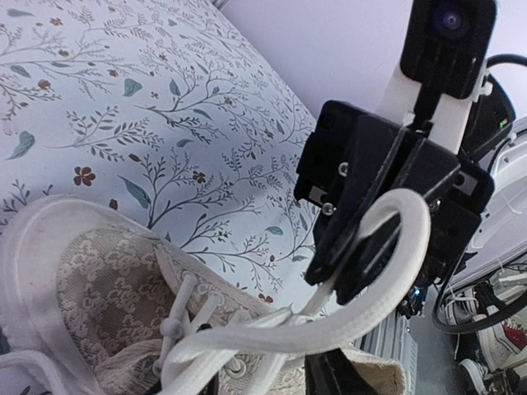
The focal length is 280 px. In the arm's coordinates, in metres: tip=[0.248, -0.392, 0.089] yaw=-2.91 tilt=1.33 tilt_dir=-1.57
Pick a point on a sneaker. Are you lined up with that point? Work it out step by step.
Sneaker: at (101, 296)
Going straight down, the gripper lands at: (261, 335)
Error right in the image ≈ -0.051 m
Error up in the image ≈ 0.012 m
Image right, in the arm's axes = (cos(yaw), sin(yaw)) = (cos(-2.91), sin(-2.91)) = (-0.973, -0.230)
Image up, in the arm's axes = (-sin(yaw), cos(yaw)) = (0.230, -0.973)
Move = error right · image right + error up · image up = -0.051 · (-0.973, -0.230) + 0.012 · (0.230, -0.973) = (0.052, 0.000) m
Target = tip + move = (0.248, -0.392) + (0.052, 0.000) = (0.300, -0.392) m
Distance to move = √(0.052² + 0.000²) = 0.052 m
Lined up (within 0.02 m)? 0.052 ≥ 0.02, so no
